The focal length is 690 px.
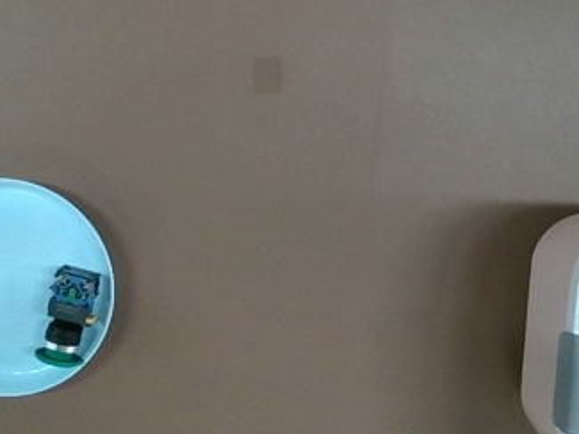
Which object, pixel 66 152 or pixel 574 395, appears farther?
pixel 66 152

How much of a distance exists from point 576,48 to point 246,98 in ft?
0.899

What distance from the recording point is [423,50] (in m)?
0.573

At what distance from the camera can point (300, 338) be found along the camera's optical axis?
0.596 metres

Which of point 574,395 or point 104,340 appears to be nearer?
point 574,395

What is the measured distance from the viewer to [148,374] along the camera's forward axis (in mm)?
592

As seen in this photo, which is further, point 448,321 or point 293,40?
point 448,321

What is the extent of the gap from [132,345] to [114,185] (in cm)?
13.9

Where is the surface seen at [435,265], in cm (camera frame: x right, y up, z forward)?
(12.2, -4.1, 59.5)

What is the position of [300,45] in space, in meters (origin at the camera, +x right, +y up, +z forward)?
(0.008, 0.142, 0.566)

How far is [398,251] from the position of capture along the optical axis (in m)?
0.592

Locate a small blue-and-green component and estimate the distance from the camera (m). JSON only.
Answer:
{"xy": [73, 310], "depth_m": 0.549}

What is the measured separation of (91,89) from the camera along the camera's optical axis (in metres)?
0.560

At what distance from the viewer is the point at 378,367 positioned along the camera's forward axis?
60.3 cm

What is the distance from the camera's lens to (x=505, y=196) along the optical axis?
59.2 cm

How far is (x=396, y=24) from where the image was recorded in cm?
56.9

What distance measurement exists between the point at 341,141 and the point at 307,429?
9.85 inches

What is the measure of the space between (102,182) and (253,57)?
0.164 m
